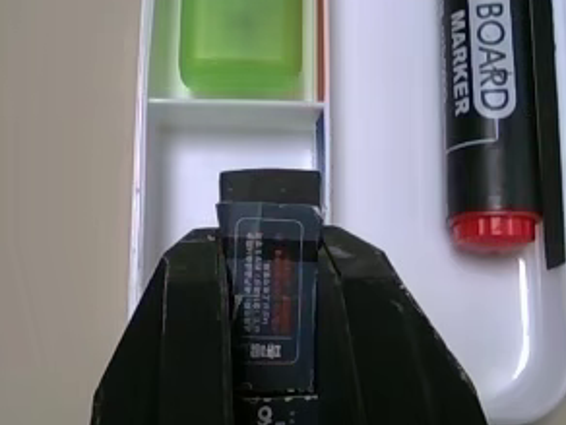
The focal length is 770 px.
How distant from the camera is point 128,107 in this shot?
16.4 centimetres

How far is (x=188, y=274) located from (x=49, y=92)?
79 mm

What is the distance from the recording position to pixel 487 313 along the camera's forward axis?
15.7 centimetres

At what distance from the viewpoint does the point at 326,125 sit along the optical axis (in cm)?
15.5

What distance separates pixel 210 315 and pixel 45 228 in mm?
75

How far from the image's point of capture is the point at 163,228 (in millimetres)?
158

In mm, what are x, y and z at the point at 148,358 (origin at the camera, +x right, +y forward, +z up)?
(-16, 91, -18)

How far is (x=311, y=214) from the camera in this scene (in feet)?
0.379

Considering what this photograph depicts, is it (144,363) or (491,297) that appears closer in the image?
(144,363)

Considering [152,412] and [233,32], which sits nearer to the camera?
[152,412]

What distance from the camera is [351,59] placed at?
165 mm

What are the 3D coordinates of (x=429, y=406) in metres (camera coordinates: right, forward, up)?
(0.016, 0.085, -0.021)

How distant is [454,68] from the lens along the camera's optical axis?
0.160 meters

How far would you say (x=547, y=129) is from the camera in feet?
0.519

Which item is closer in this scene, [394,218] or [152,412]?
[152,412]

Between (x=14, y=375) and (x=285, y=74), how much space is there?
83 millimetres

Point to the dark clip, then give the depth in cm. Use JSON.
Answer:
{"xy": [268, 297], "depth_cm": 11.2}

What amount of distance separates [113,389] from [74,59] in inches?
3.86
